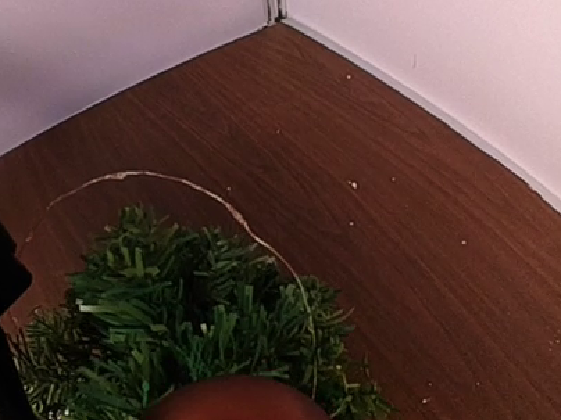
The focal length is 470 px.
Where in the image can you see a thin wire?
(167, 176)

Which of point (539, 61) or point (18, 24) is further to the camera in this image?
point (18, 24)

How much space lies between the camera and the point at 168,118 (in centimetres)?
62.2

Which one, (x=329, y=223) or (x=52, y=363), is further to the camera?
(x=329, y=223)

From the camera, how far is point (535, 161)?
21.23 inches

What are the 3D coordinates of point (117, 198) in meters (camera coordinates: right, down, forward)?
(-0.191, -0.014, 0.532)

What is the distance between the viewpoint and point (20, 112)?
0.635m

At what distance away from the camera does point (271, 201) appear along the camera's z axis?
51.9 centimetres

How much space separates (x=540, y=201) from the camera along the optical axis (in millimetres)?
509

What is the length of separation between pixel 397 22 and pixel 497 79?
17.1cm

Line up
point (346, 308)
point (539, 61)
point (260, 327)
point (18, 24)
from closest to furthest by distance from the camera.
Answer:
1. point (260, 327)
2. point (346, 308)
3. point (539, 61)
4. point (18, 24)

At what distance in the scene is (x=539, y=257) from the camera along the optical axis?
1.514 ft

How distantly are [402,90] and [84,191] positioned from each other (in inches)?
18.03

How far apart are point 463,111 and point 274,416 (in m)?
0.611

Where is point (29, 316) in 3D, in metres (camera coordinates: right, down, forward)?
(-0.257, 0.109, 0.429)

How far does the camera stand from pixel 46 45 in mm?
601

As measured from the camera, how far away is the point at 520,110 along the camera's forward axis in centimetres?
52.4

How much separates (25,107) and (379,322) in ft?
1.927
